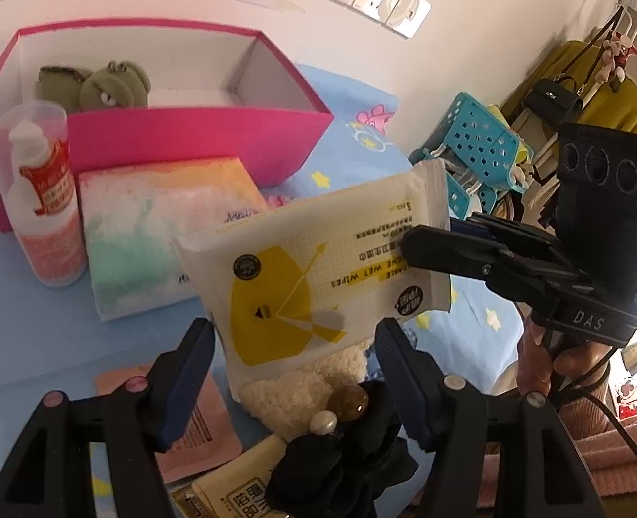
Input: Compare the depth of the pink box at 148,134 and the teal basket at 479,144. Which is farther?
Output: teal basket
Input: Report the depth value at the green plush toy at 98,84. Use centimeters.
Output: 16.7
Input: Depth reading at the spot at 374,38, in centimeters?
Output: 41.9
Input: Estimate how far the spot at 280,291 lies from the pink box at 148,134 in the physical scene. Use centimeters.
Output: 13.6
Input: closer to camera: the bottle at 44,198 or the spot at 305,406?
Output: bottle at 44,198
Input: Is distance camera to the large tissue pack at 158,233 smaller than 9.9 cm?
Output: no
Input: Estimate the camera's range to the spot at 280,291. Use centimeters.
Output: 11.3
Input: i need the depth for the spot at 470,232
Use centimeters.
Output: 14.6
